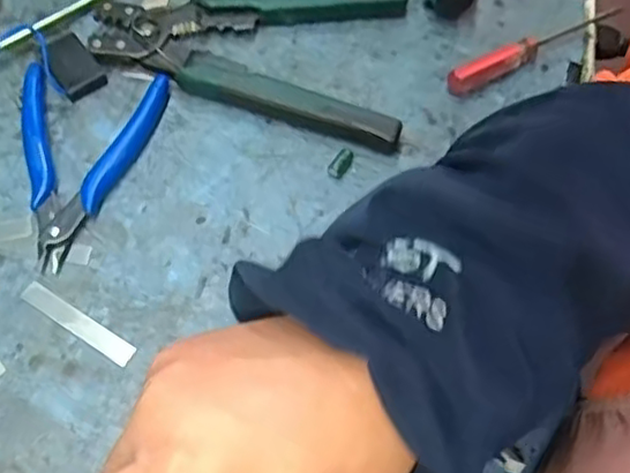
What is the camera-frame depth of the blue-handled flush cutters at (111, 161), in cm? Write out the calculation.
Edges: (39, 64), (40, 268)
True size across the line of sight ~ 11.0 cm
Size in pixels = sqrt((40 - 39)**2 + (268 - 64)**2) = 204 px
Focal length ~ 720 px
Depth = focal length * true size / size in pixels = 720 * 11.0 / 204 = 38.8 cm
